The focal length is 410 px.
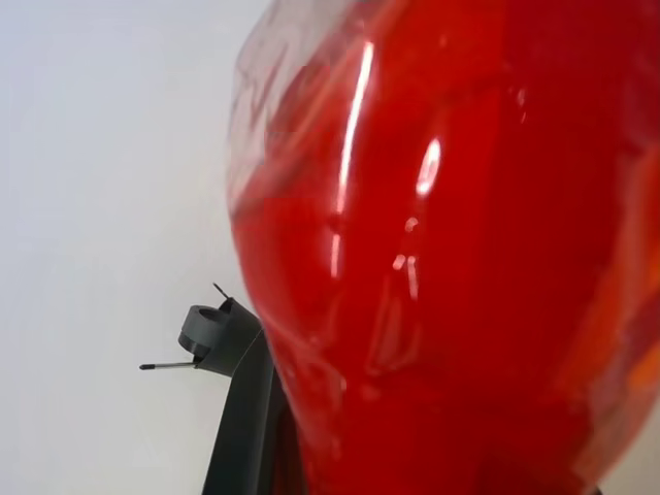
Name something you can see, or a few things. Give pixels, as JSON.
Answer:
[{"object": "red drink", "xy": [464, 259]}]

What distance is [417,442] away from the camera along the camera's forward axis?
6.5 centimetres
